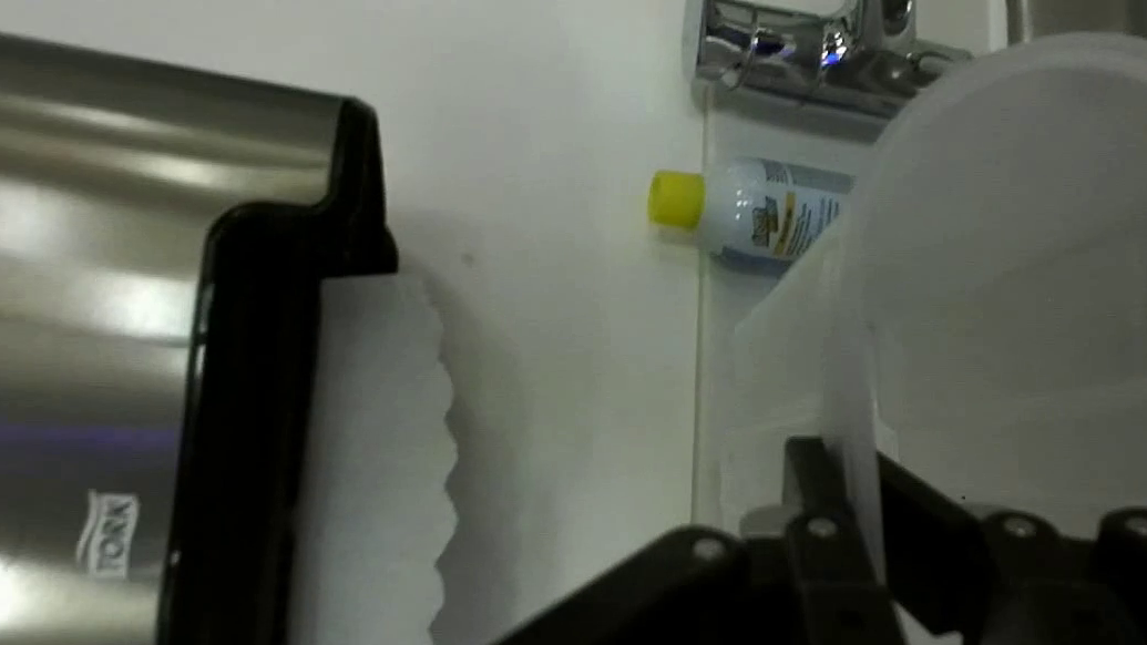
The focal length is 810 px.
[request] How much is the width of the bright yellow cap? Use millimeters.
[reply] 32 mm.
[request] How far off is the bottle from whoever took this picture? Use millimeters.
[reply] 482 mm.
[request] I need to know which of the dispenser and the bright yellow cap is farther from the camera.
[reply] The bright yellow cap.
[request] Kindly provide the distance between the bottle at x=777, y=210 and the bright yellow cap at x=676, y=198. Use millimeters.
[reply] 60 mm.
